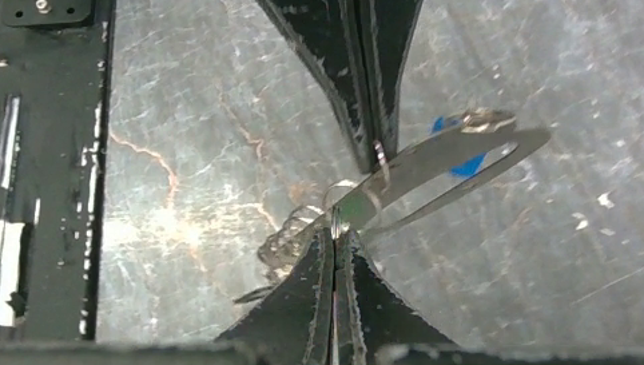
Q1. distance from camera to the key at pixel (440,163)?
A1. ~19.3cm

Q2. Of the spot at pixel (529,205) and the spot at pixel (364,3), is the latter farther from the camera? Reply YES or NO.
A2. NO

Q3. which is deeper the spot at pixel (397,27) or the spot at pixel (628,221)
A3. the spot at pixel (628,221)

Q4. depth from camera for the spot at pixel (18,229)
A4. ~40.4cm

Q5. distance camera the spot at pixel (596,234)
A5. ~38.7cm

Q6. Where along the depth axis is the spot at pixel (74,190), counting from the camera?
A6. ~41.3cm

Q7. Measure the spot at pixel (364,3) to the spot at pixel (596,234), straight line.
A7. ~31.9cm

